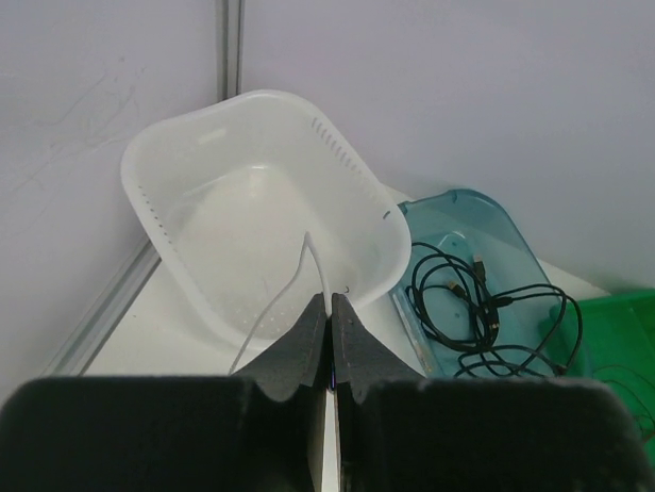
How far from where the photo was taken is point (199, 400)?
3.3cm

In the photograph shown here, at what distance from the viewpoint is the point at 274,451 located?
0.045 meters

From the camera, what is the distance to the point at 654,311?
726 mm

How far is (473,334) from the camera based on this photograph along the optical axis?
26.01 inches

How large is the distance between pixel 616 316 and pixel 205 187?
763 mm

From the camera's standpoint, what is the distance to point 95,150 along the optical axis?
1.507ft

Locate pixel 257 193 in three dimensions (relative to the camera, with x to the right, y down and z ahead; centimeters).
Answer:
(-11.6, -8.7, 69.8)

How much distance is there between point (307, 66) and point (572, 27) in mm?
346

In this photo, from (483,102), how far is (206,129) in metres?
0.386

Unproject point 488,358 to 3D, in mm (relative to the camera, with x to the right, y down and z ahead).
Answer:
(255, 178, 651)

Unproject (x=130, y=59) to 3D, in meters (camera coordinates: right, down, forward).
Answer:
(-0.210, -0.198, 0.446)

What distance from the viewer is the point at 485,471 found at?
0.095 ft

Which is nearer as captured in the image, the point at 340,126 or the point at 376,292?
the point at 376,292

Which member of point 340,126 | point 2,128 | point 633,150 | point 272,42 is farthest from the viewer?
point 340,126

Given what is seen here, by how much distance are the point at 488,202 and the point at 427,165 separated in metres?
0.119

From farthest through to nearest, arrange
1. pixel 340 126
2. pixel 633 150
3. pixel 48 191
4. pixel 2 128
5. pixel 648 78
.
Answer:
pixel 340 126
pixel 633 150
pixel 648 78
pixel 48 191
pixel 2 128

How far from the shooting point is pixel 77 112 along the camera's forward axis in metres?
0.405

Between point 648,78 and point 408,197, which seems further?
point 408,197

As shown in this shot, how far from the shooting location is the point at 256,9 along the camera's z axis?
581mm

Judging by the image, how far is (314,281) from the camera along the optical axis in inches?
25.44

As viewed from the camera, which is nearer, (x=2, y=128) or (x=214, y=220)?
(x=2, y=128)

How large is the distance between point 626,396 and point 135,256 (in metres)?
0.829

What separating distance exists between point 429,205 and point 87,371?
544 mm
